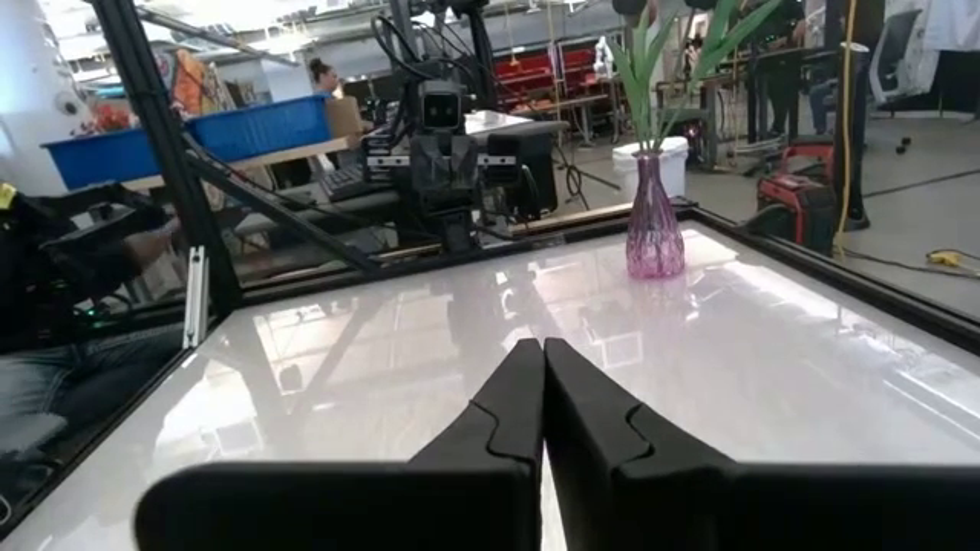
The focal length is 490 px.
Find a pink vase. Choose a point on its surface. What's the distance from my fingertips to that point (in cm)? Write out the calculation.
Where the fingertips would meet: at (545, 362), depth: about 10.9 cm
Pink vase: at (654, 242), depth: about 58.3 cm
Forward = object depth - fingertip depth = 58.3 - 10.9 = 47.4 cm
Right of the fingertips: about 17.5 cm
Down from the fingertips: about -6.1 cm
Straight-line distance = sqrt(forward^2 + right^2 + down^2) = sqrt(47.4^2 + 17.5^2 + (-6.1)^2) = 50.9 cm
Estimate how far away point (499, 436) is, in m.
0.063
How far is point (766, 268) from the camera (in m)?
0.560
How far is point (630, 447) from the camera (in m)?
0.061
